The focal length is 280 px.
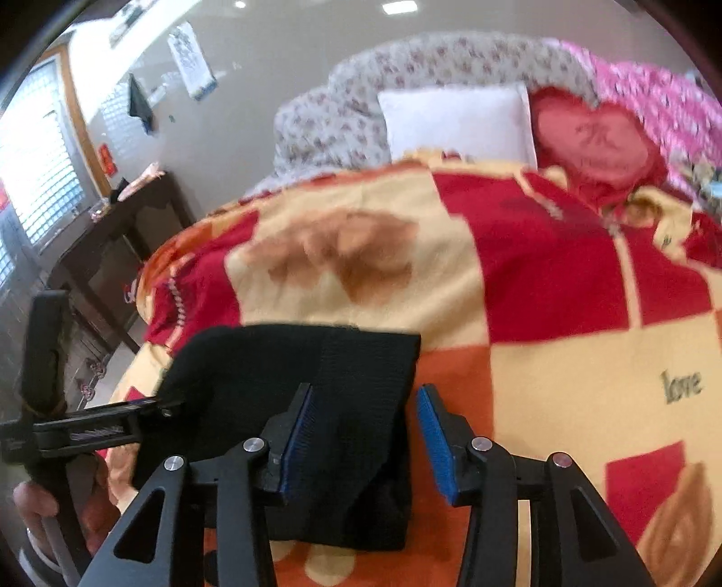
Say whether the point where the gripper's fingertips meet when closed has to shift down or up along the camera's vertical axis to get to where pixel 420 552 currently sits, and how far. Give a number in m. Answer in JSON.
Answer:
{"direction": "down", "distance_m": 0.093}

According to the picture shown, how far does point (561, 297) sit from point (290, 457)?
0.664 feet

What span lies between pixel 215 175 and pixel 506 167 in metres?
1.473

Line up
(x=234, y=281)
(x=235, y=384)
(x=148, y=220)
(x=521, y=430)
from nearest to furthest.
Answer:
(x=521, y=430)
(x=235, y=384)
(x=234, y=281)
(x=148, y=220)

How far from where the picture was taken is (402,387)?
13.9 centimetres

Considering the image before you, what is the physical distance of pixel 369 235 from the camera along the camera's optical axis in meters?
0.226

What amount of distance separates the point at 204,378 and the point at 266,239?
0.550ft

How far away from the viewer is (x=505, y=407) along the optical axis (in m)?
0.161

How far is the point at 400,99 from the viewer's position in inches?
22.35

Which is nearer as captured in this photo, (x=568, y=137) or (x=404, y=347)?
(x=404, y=347)

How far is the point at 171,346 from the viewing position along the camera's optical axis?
1.004ft

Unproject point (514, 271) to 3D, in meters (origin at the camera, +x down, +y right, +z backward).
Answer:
(-0.037, 0.112, -0.182)

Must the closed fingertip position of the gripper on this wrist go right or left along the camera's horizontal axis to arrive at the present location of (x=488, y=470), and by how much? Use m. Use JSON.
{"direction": "right", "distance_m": 0.033}

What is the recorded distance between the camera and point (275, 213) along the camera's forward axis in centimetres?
36.6

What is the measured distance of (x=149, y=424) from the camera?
0.119 m

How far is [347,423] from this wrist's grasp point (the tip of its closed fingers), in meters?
0.017

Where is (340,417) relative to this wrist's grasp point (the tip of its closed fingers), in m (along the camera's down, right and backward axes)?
(0.013, -0.013, -0.006)

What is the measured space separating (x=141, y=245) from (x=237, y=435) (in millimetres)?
2405

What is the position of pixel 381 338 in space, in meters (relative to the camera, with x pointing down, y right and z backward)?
(0.010, 0.011, -0.163)

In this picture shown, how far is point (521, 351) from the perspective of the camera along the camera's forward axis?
0.582 ft

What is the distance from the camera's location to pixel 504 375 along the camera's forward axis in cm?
17.4

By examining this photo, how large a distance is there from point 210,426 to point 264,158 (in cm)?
132.8

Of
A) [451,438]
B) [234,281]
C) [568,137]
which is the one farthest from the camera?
[568,137]

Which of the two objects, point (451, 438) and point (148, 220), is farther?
point (148, 220)

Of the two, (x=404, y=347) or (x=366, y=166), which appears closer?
(x=404, y=347)

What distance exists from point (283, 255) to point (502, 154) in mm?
559

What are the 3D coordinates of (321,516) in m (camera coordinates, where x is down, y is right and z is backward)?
(0.091, -0.020, -0.106)
